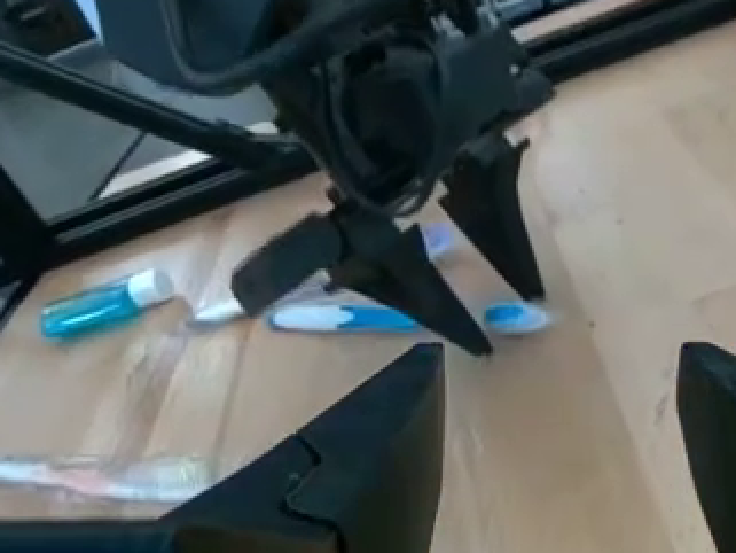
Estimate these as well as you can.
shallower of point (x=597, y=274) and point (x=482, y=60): Point (x=482, y=60)
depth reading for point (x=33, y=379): 20 inches
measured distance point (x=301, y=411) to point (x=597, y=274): 6 inches
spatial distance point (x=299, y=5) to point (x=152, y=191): 18 inches
